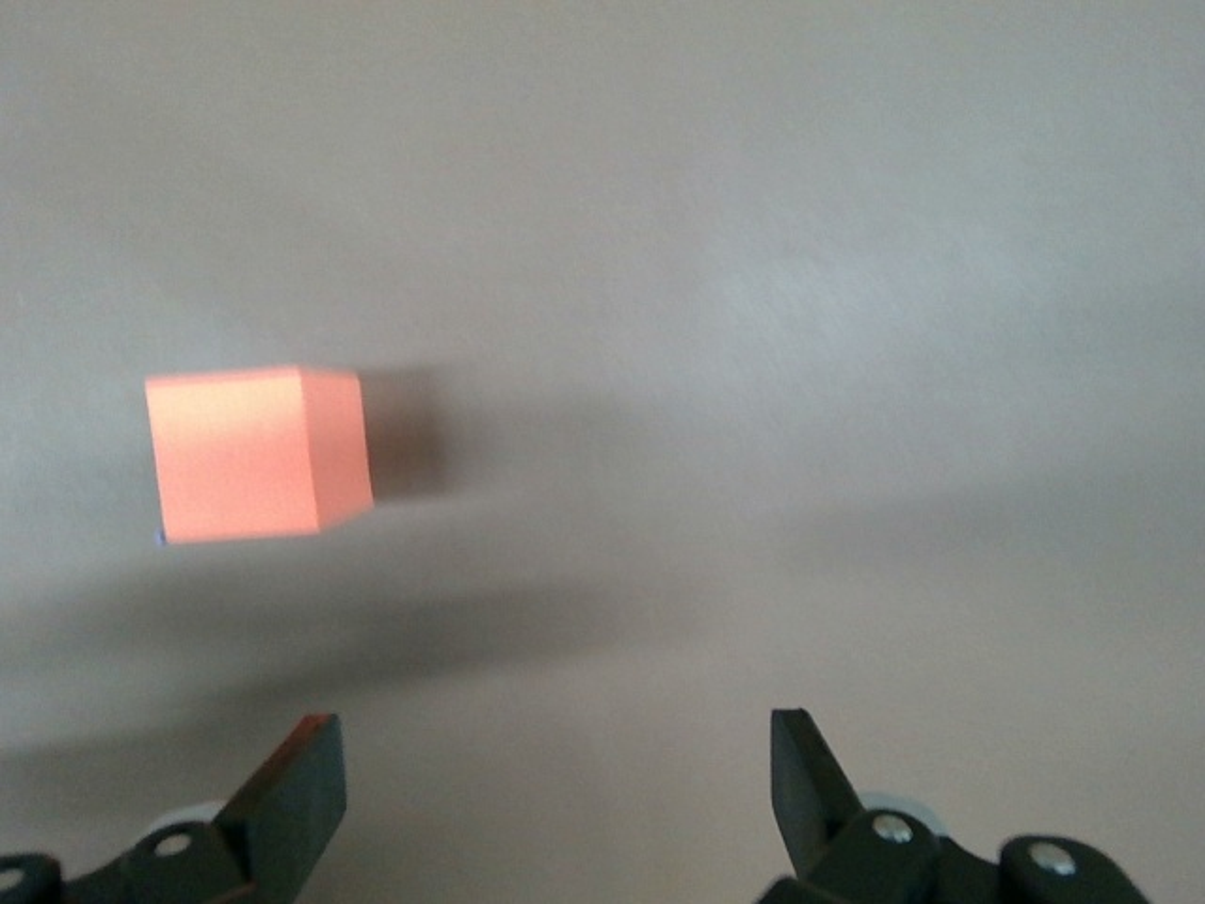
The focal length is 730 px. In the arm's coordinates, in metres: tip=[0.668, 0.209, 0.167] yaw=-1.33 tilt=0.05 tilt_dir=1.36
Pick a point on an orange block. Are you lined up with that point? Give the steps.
Orange block: at (260, 451)
Where the gripper would land: (597, 550)
Offset right in the picture ≈ -0.121 m
Offset up in the picture ≈ 0.052 m
Picture right, in the arm's axes = (cos(yaw), sin(yaw)) = (cos(-1.33), sin(-1.33)) = (0.238, -0.971)
Picture up, in the arm's axes = (-sin(yaw), cos(yaw)) = (0.971, 0.238)
Move = offset right × picture right + offset up × picture up = -0.121 × (0.238, -0.971) + 0.052 × (0.971, 0.238) = (0.022, 0.130) m
Target = tip + move = (0.668, 0.209) + (0.022, 0.130) = (0.690, 0.339) m
Length of the move = √(0.022² + 0.130²) = 0.132 m
Lined up (within 0.02 m)? 0.132 ≥ 0.02, so no
